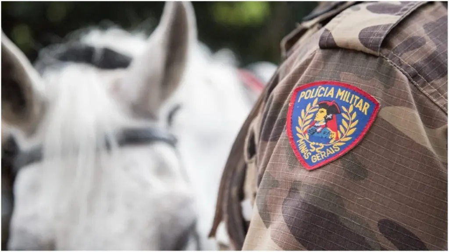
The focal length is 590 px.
Need depth of the dark bridle strap @ (120, 139) from the camera. Measure in centimeters. Use a full sentence. Along the camera's viewing axis, the dark bridle strap @ (120, 139) is 88.3 cm out.
